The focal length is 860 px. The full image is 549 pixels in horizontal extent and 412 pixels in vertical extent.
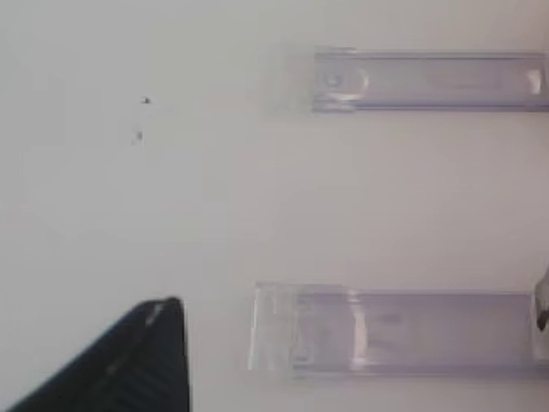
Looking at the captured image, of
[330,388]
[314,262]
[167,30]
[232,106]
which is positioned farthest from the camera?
[167,30]

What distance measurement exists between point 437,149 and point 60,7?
20.7 cm

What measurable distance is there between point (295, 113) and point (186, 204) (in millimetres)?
65

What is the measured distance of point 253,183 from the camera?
377 mm

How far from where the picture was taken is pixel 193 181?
1.250ft

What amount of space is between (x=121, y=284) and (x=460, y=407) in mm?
142

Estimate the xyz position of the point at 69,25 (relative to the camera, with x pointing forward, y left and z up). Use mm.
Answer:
(438, 101, 90)

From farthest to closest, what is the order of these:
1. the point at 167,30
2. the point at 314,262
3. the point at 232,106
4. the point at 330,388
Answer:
the point at 167,30, the point at 232,106, the point at 314,262, the point at 330,388

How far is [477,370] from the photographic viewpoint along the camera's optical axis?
32.1cm

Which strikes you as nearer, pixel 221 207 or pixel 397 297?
pixel 397 297

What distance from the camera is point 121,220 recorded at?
375 mm

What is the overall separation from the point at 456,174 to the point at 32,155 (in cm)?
18.8

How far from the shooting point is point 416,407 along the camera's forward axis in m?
0.318

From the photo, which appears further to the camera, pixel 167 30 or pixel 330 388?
pixel 167 30

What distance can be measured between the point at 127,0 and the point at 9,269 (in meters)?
0.153

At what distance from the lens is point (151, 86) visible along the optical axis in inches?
16.22

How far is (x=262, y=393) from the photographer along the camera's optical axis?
0.328 m

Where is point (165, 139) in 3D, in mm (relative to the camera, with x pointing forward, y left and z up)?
(394, 49, 30)

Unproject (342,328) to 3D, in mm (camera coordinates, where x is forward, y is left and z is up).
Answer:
(337, -27, -47)

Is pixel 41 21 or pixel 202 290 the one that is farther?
pixel 41 21

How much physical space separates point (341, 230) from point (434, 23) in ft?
0.410

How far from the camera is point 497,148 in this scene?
0.372 m

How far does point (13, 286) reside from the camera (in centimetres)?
36.5
